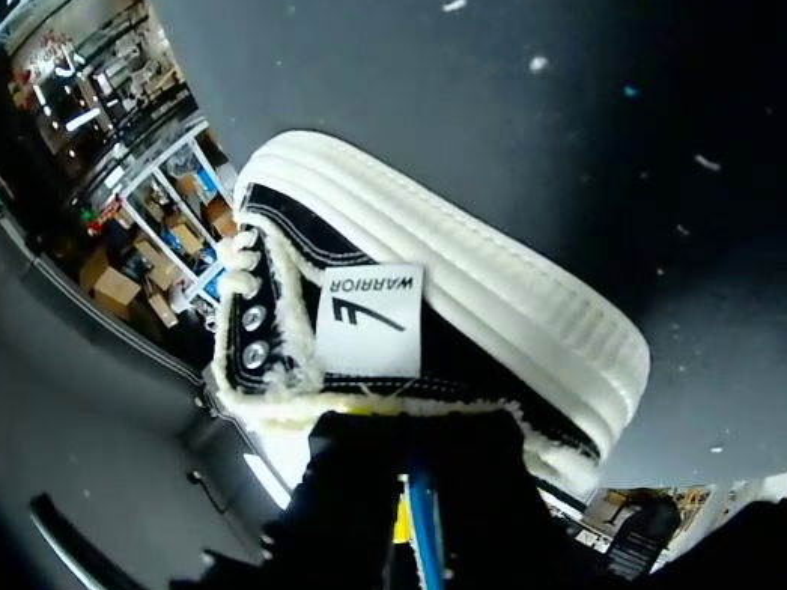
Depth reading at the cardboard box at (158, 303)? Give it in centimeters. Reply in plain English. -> The cardboard box at (158, 303) is at a depth of 219.7cm.
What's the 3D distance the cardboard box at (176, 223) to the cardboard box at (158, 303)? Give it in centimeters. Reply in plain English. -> The direct distance between the cardboard box at (176, 223) and the cardboard box at (158, 303) works out to 82.1cm.
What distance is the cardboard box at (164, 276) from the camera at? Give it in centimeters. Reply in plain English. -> From the lens, the cardboard box at (164, 276) is about 216.8cm away.
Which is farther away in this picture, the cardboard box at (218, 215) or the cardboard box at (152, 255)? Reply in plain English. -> As for the cardboard box at (218, 215) and the cardboard box at (152, 255), the farther away is the cardboard box at (218, 215).
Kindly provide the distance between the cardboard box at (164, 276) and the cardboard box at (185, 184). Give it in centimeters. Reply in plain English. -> The real-world distance between the cardboard box at (164, 276) and the cardboard box at (185, 184) is approximately 84.5cm.
